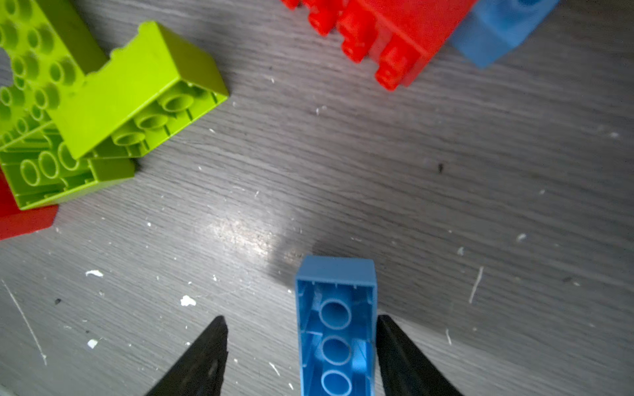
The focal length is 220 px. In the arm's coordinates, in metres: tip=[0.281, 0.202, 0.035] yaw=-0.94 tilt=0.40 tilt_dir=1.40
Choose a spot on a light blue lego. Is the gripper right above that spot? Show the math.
Light blue lego: pixel (336, 325)
Going straight down, the gripper lands at: (301, 326)
Gap right in the picture ≈ 0.015 m
Gap up in the picture ≈ 0.005 m
Picture right, in the arm's axes = (cos(yaw), sin(yaw)) = (cos(-0.94), sin(-0.94)) = (0.590, -0.808)
Picture up, in the arm's axes = (-sin(yaw), cos(yaw)) = (0.808, 0.590)
Move = gap right × picture right + gap up × picture up = 0.015 × (0.590, -0.808) + 0.005 × (0.808, 0.590) = (0.013, -0.009) m
Target = tip + move = (0.281, 0.202) + (0.013, -0.009) = (0.294, 0.193) m
Length of the move = √(0.013² + (-0.009)²) = 0.016 m
Lined up (within 0.02 m)? 0.016 < 0.02, so yes
